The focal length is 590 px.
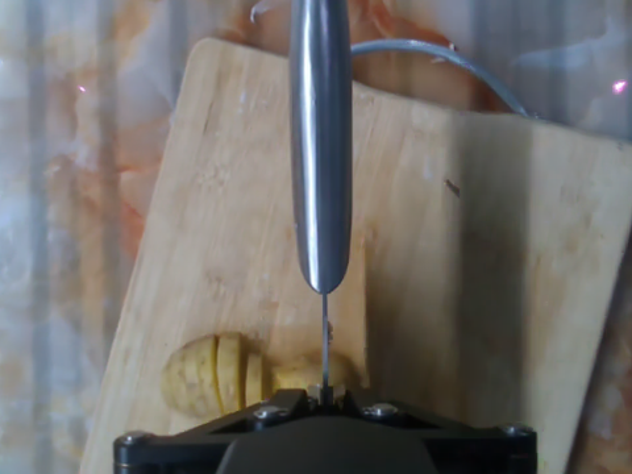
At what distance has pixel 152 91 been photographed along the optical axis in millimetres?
324

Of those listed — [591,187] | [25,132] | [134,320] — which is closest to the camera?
[591,187]

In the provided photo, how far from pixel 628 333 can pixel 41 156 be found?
0.326 meters

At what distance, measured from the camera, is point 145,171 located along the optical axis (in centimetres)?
32.5

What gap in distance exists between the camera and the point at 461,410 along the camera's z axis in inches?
11.64

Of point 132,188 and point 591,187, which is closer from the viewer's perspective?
point 591,187

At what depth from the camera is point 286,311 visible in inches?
11.89

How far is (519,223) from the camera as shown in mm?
291

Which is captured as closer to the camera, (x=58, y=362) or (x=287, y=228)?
(x=287, y=228)

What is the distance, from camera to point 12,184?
0.331 meters

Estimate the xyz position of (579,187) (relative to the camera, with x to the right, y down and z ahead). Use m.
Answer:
(0.129, -0.024, 0.287)

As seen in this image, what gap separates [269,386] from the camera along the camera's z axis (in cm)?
29.9

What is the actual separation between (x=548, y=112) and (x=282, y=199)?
146 mm

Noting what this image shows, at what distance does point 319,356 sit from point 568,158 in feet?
0.516

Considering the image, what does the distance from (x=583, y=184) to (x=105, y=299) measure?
255 millimetres

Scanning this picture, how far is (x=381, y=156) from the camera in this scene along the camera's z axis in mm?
297

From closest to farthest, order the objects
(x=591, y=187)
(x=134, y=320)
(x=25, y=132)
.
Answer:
(x=591, y=187)
(x=134, y=320)
(x=25, y=132)

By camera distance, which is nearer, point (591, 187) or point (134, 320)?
point (591, 187)

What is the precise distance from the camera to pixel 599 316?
0.287 m

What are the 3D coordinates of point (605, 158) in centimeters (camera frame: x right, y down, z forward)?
(14.1, -3.8, 28.6)

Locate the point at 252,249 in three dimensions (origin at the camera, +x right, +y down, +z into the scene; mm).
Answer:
(-32, 6, 303)

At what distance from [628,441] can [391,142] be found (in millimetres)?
198

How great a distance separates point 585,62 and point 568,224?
8.8cm
